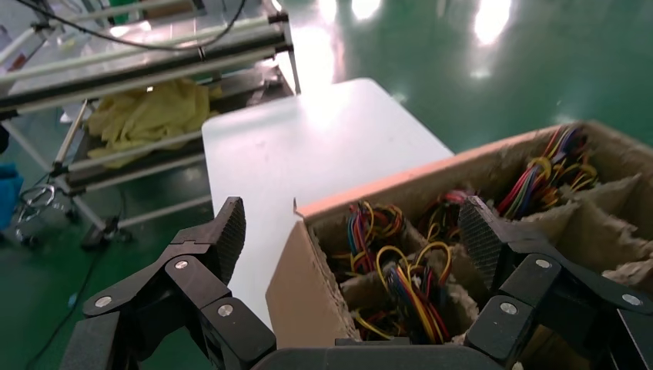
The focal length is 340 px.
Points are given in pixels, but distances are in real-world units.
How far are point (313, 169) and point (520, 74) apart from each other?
224.8 centimetres

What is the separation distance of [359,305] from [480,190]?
20.5cm

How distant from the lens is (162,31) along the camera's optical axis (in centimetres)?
143.0

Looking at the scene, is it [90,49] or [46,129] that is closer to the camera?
[90,49]

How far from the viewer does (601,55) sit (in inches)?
96.65

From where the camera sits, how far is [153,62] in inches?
47.67

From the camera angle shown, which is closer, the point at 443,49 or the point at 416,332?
the point at 416,332

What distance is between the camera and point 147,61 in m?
1.220

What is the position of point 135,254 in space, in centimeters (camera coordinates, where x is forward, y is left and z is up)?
(168.0, 97.5, -33.3)

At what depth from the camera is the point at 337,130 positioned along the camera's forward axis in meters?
0.917

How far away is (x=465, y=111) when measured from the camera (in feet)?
7.014

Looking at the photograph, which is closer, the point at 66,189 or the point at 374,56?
the point at 66,189

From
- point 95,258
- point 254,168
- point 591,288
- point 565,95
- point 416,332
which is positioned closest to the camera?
point 591,288

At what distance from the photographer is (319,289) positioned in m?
0.287

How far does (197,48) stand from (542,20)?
3.158 meters

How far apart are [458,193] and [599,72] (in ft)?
8.999

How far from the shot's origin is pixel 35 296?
1.577 m

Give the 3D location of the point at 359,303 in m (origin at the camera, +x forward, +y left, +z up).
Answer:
(0.321, -0.030, -0.110)

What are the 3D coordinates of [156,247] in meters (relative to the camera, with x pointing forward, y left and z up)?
(1.701, 0.876, -0.297)

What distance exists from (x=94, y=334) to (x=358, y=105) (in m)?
0.978

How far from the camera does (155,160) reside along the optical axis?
1.488 meters

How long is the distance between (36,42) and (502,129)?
2.391 metres

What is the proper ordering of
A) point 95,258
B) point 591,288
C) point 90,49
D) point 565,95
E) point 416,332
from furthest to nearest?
point 565,95 → point 95,258 → point 90,49 → point 416,332 → point 591,288
